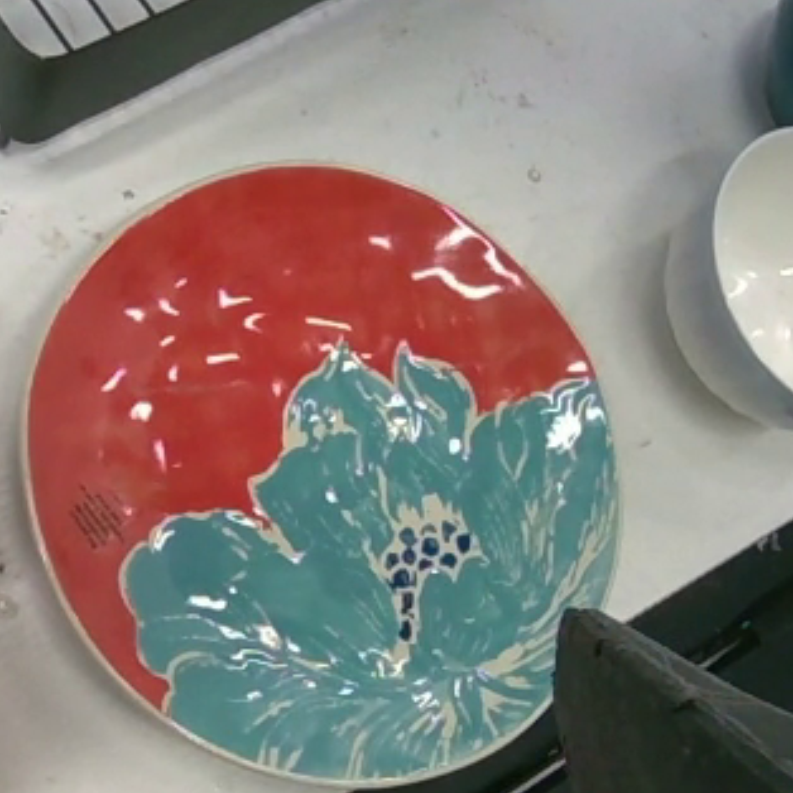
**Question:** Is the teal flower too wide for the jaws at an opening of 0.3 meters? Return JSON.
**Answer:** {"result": false}

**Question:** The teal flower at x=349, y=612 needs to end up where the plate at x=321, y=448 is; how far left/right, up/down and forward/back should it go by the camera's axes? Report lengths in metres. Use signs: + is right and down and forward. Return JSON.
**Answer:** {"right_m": -0.009, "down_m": -0.056, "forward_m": 0.011}

